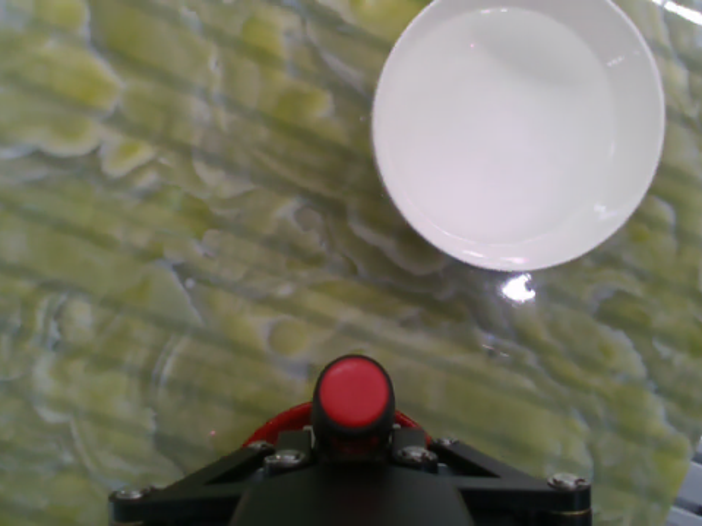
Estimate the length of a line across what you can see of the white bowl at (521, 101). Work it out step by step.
Real size ≈ 18.1 cm
Opposite edges: (373, 135), (663, 135)
Size in pixels = 663 - 373 = 290 px
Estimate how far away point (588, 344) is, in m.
0.510
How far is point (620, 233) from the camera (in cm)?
50.5
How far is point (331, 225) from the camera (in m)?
0.477
